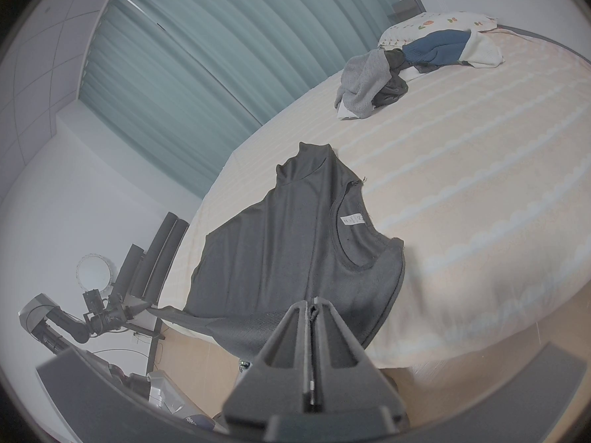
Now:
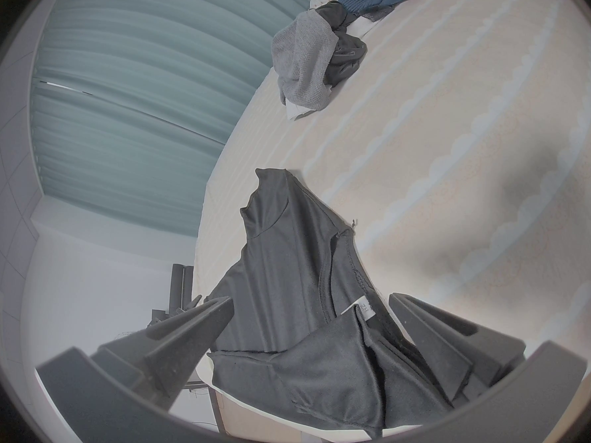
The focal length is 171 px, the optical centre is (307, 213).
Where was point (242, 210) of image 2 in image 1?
[278, 166]
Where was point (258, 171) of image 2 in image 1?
[301, 143]
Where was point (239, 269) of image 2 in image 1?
[258, 207]
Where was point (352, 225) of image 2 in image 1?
[363, 180]
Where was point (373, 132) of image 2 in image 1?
[391, 137]
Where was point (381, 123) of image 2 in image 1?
[397, 134]
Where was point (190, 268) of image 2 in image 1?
[184, 220]
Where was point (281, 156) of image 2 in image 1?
[323, 140]
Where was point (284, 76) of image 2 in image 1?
[346, 87]
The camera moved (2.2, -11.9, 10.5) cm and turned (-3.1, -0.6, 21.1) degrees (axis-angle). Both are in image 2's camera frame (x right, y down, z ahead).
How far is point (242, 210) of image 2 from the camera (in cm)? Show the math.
Same point in image 1: (278, 166)
Lens distortion: small
Without the rotation = (278, 166) rotated by (3.1, 0.6, -21.1) degrees = (263, 170)
Disparity in y = 170 − 210 = -40 px
Pixels from centre = 170 − 213 = -43 px
Depth = (focal length × move down − pixels from centre × move ahead) / disparity = (171 × (-11.9) − (-43) × 10.5) / (-40) = (-2034.9 − (-451.5)) / (-40) = -1583.4 / (-40) = 39.6 cm
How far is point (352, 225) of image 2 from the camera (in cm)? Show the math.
Same point in image 1: (363, 180)
Lens distortion: small
Without the rotation = (363, 180) rotated by (3.1, 0.6, -21.1) degrees = (348, 152)
Disparity in y = 152 − 225 = -73 px
Pixels from centre = 152 − 213 = -61 px
Depth = (focal length × move down − pixels from centre × move ahead) / disparity = (171 × (-11.9) − (-61) × 10.5) / (-73) = (-2034.9 − (-640.5)) / (-73) = -1394.4 / (-73) = 19.1 cm
